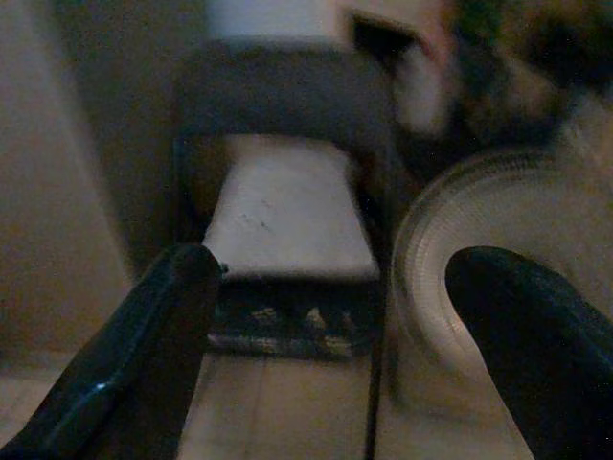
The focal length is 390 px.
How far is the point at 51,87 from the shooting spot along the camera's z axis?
48.4cm

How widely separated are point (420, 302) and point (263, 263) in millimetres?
312

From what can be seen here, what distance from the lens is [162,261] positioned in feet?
0.272

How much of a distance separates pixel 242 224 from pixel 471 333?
1.821 feet

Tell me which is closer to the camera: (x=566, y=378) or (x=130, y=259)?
(x=566, y=378)

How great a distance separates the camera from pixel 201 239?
2.565 ft

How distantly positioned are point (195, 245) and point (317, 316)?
0.523m

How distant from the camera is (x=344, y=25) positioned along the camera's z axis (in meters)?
1.004

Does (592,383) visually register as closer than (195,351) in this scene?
Yes

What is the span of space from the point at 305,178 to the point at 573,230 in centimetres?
46.0

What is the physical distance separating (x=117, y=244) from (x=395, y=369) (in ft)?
2.160

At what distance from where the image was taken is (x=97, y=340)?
2.44 inches

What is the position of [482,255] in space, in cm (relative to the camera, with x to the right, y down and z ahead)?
(4.1, 0.7, 9.1)

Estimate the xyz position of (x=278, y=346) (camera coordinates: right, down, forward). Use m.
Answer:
(-0.043, 0.177, 0.568)

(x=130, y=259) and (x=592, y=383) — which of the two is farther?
(x=130, y=259)

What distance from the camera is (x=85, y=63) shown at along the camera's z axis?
1.713 ft

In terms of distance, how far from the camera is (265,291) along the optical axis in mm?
639

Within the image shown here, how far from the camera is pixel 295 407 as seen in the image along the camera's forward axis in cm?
84.6

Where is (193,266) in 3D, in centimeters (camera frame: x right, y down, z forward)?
(-2.5, 0.9, 8.7)

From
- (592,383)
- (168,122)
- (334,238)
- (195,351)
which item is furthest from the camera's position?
(168,122)

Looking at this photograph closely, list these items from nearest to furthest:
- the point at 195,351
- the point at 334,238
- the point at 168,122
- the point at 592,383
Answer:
the point at 592,383 → the point at 195,351 → the point at 334,238 → the point at 168,122

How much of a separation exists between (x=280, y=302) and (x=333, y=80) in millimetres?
392

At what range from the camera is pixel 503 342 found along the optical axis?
0.083m
